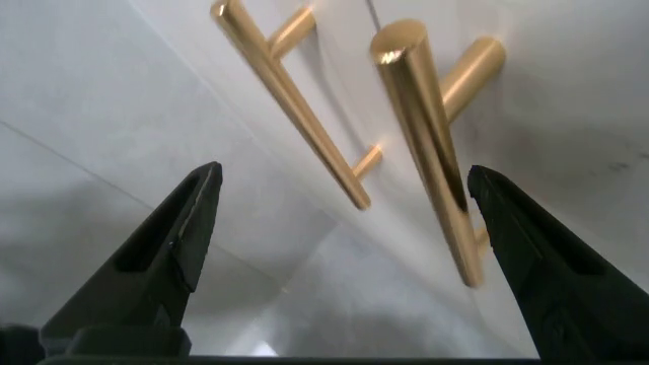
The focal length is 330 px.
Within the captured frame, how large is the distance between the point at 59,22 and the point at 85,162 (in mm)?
185

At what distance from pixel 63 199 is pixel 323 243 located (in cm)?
55.9

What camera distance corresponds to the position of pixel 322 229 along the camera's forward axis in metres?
0.846

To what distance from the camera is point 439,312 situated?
669mm

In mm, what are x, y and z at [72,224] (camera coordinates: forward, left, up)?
(507, 384, -65)

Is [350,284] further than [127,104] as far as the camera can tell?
Yes

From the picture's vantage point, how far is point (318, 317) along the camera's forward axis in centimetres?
78.3

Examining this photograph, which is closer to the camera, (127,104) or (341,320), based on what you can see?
(127,104)

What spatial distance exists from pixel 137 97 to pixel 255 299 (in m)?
0.544

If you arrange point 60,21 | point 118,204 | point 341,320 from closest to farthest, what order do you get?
point 60,21
point 118,204
point 341,320

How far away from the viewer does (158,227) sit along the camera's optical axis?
92 mm

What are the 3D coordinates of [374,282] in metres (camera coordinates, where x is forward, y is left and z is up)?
(0.760, -0.116, -0.229)

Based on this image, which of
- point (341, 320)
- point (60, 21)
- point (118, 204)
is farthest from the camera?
point (341, 320)

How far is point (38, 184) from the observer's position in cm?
45.4

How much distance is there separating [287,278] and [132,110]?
0.547 metres

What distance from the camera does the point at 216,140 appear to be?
573mm

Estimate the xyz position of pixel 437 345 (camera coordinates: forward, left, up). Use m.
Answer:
(0.641, -0.219, -0.315)

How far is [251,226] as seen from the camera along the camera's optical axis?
70.8cm

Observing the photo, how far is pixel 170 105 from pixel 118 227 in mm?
224

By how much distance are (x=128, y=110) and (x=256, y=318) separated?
602 mm

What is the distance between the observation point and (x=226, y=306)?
771 millimetres

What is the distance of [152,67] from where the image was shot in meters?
0.462

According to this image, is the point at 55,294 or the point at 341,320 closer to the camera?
the point at 55,294
